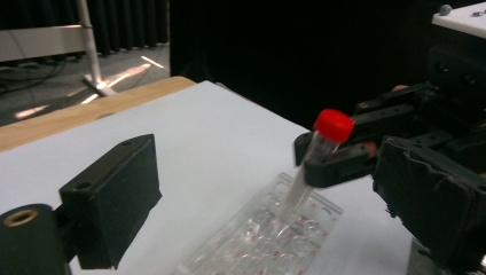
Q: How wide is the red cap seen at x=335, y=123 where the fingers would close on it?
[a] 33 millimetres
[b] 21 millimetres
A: b
